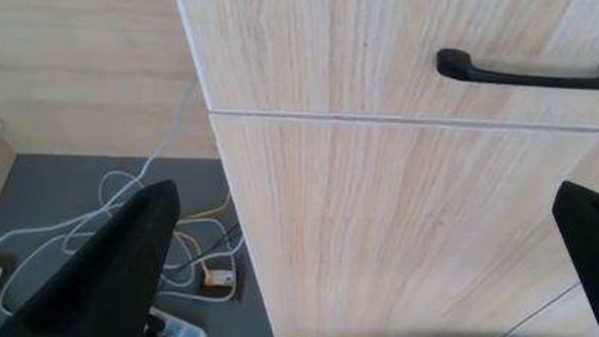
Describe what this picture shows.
A light wood-grain cabinet with a dark handle stands beside a tangle of cables on a grey floor, with dark gripper fingers at the left and right edges.

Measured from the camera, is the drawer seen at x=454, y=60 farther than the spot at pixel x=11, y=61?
nope

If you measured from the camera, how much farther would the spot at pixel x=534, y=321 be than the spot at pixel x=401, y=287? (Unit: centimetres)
~10.8 centimeters

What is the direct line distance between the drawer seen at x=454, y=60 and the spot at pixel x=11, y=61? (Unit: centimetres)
~93.2 centimeters

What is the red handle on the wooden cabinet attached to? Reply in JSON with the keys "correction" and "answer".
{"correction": "The handle is black, not red.", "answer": "the upper front panel of the cabinet"}

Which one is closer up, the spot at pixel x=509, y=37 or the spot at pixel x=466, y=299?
the spot at pixel x=509, y=37

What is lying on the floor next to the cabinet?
A tangle of cables

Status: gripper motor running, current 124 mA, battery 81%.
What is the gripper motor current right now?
The gripper motor current is 124 mA.

